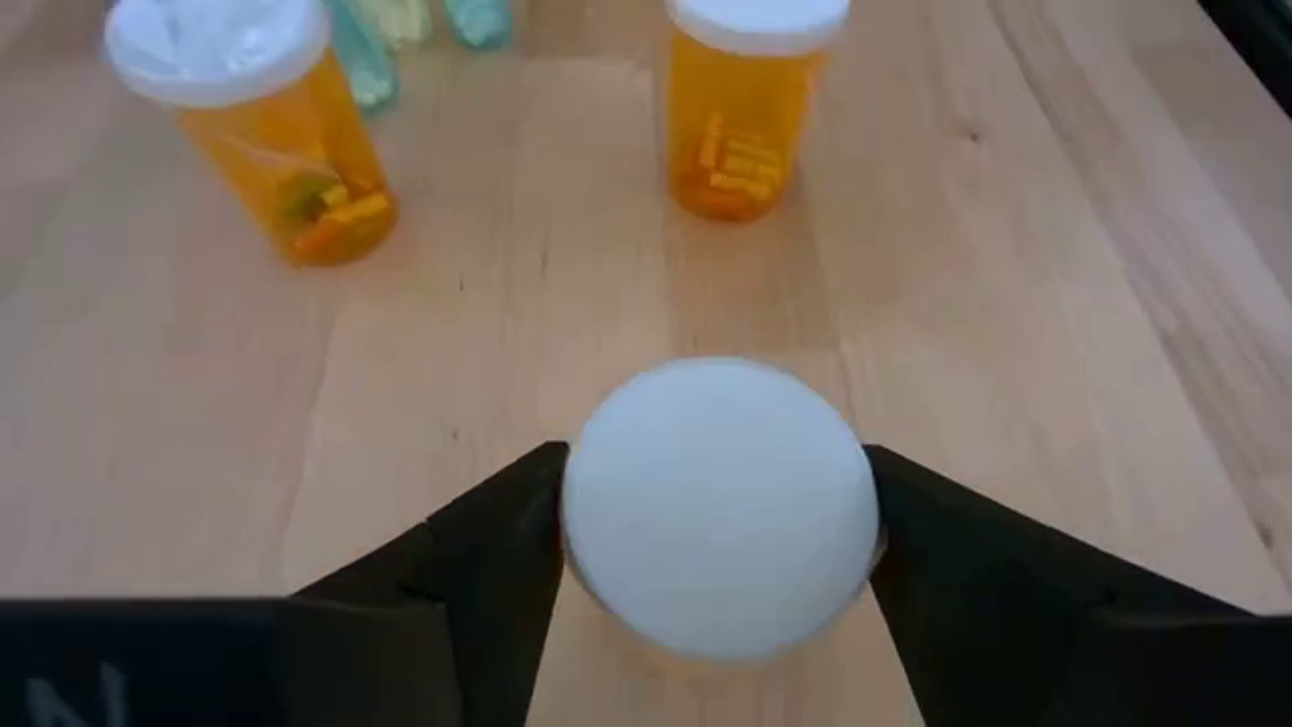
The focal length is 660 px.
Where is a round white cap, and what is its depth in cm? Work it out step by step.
Position in the image: (719, 511)
Endpoints: (609, 397), (830, 619)
Size in the image = √((830 − 609)² + (619 − 397)²) = 313 px
Physical size ≈ 4.3 cm
Depth = focal length × physical size ÷ size in the image = 660 × 4.3 ÷ 313 = 9.1 cm
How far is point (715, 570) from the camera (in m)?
0.085
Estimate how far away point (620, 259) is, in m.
0.197
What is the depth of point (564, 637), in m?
0.145
